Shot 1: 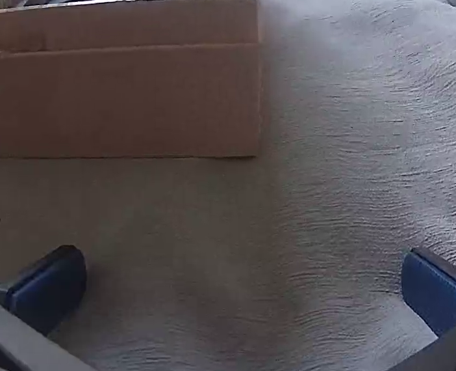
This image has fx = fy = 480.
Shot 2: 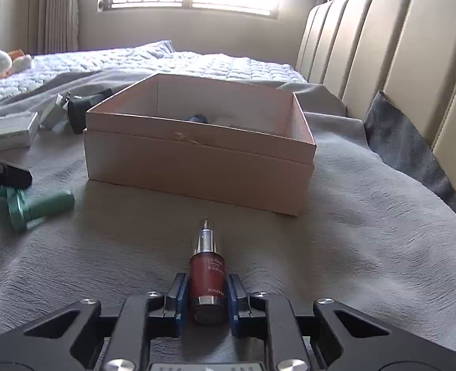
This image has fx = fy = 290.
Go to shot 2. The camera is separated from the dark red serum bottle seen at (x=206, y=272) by 5.3 inches.
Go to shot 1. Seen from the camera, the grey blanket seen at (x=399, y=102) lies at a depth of 8.4 inches.
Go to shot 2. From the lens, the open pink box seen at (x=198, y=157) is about 9.3 inches away.
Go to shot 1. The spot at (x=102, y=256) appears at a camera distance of 6.1 inches.
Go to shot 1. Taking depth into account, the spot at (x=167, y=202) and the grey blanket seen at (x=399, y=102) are 4.6 inches apart.
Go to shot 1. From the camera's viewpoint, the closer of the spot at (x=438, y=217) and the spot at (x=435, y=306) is the spot at (x=435, y=306).
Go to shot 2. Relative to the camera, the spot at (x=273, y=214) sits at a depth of 9.9 inches.
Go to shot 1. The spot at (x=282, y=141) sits 7.8 inches from the camera.
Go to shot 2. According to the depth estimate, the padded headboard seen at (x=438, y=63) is 11.1 inches from the camera.
